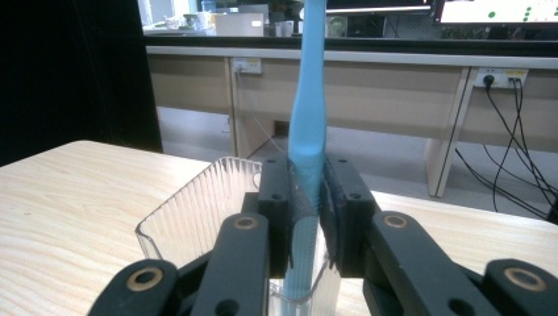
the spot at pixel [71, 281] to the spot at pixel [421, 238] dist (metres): 0.31
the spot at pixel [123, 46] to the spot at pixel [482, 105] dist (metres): 1.47
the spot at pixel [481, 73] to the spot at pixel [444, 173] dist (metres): 0.48
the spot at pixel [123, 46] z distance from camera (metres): 1.15
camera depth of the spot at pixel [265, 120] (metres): 1.64
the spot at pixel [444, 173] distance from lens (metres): 1.36
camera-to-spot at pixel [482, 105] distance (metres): 1.15
